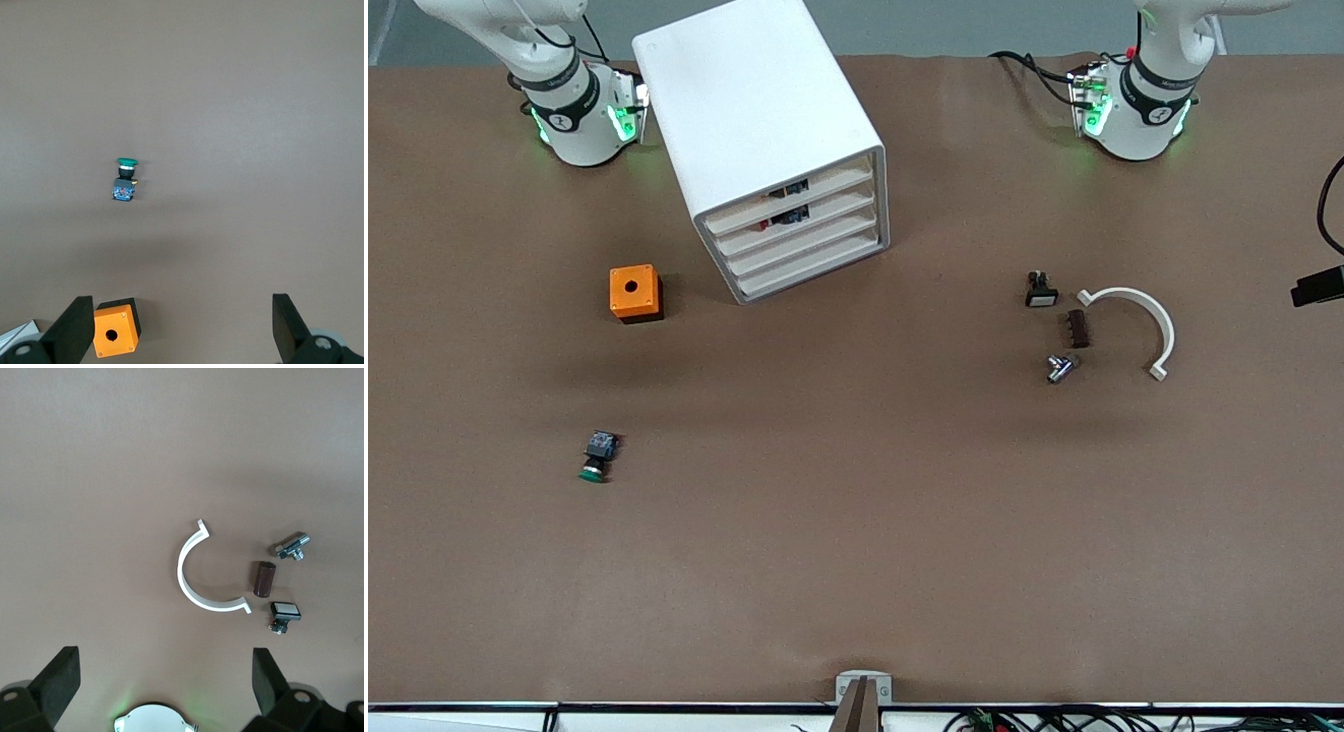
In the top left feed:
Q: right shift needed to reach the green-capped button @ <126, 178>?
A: No.
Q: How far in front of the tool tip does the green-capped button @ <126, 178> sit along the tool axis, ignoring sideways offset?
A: Something like 41.3 cm.
